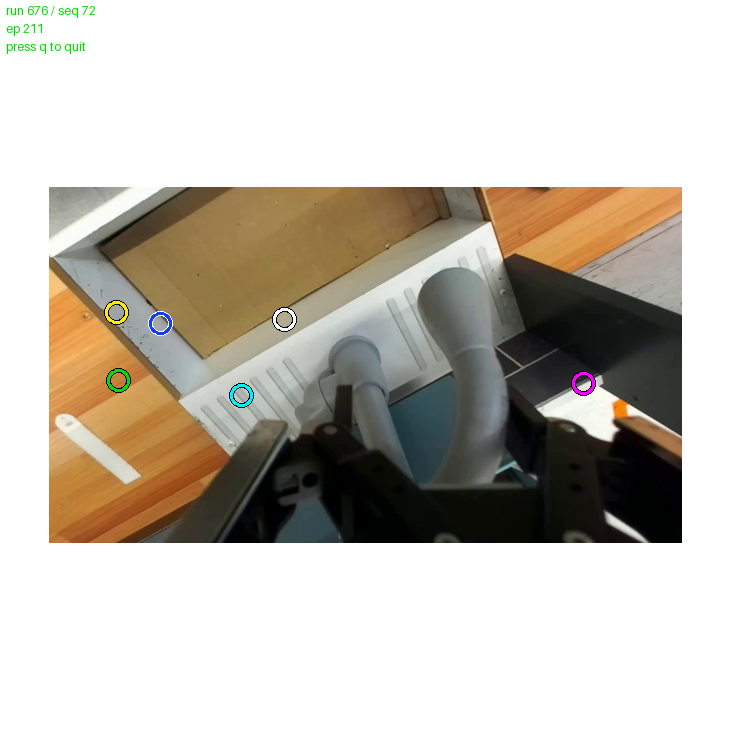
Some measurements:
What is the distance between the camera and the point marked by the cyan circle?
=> 34.9 centimeters.
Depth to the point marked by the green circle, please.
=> 32.2 centimeters.
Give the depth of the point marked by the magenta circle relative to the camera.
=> 27.6 centimeters.
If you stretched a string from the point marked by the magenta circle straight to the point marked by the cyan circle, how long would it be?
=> 29.4 centimeters.
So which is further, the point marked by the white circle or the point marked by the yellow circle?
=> The point marked by the white circle.
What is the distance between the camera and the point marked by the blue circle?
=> 38.2 centimeters.
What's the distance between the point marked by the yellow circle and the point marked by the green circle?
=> 6.0 centimeters.
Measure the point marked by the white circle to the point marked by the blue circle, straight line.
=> 12.9 centimeters.
